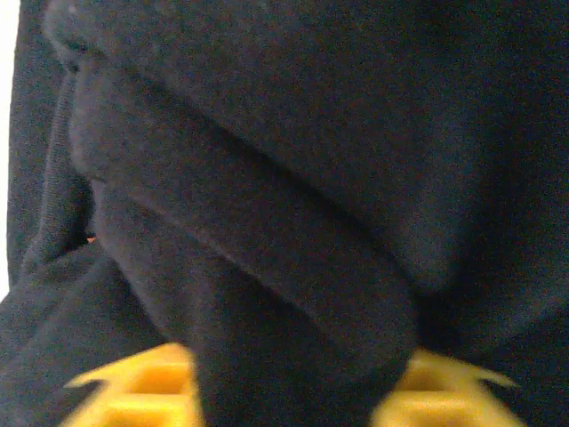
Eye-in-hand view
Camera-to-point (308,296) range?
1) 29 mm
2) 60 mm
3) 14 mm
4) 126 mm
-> 2) 60 mm
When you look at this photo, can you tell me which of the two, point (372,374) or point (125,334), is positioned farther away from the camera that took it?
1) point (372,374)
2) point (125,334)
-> 2) point (125,334)
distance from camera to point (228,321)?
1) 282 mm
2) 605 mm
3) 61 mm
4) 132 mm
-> 3) 61 mm
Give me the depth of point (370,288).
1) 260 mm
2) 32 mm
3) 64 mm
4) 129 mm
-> 3) 64 mm
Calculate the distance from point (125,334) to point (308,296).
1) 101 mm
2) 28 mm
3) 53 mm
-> 3) 53 mm
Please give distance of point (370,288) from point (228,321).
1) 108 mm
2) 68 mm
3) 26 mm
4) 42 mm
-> 3) 26 mm
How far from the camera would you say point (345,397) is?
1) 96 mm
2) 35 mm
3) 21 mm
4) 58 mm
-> 4) 58 mm
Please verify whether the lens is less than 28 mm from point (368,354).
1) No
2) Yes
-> 1) No
